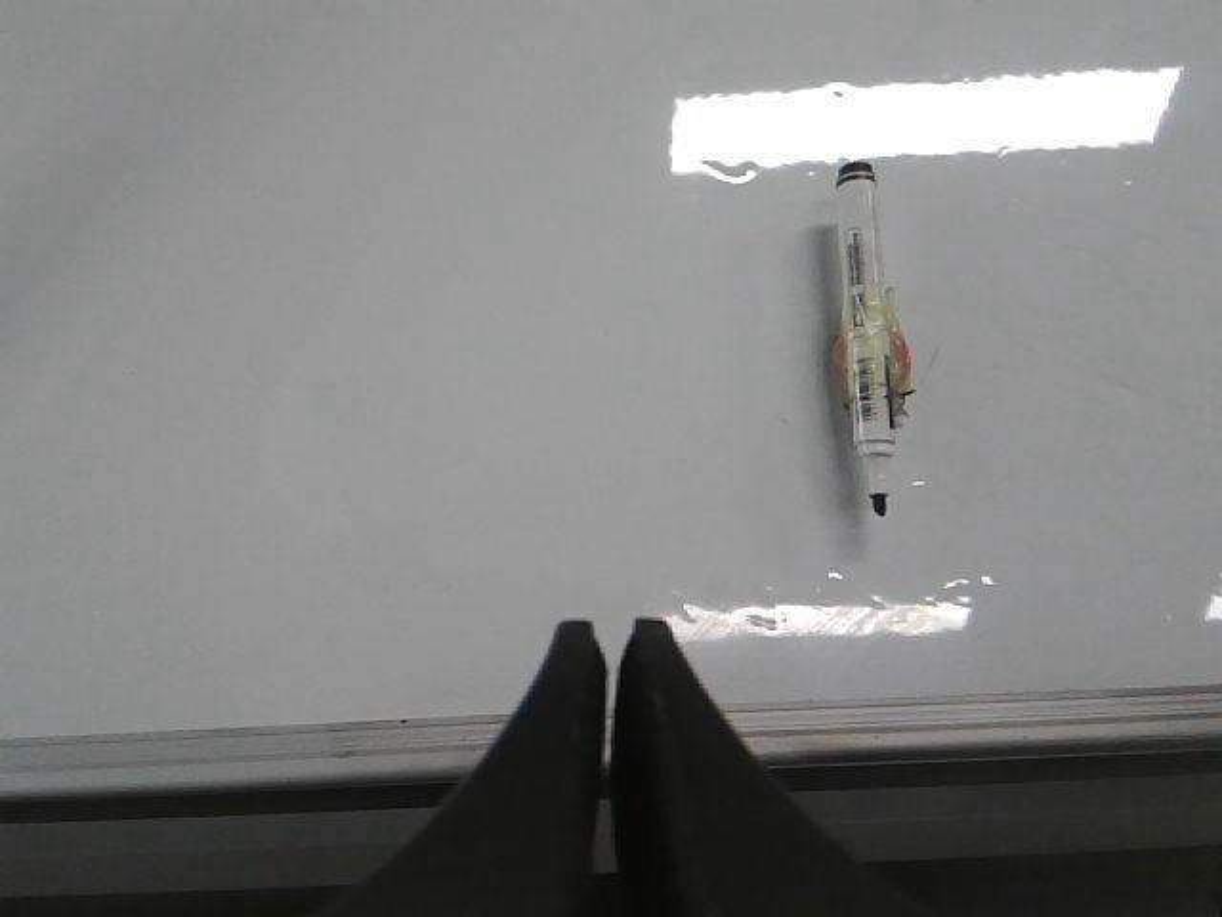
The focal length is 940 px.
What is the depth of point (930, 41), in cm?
41.1
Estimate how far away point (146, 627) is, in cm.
33.6
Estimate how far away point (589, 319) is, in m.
0.372
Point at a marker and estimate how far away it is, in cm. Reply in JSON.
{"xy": [871, 358], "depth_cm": 34.3}
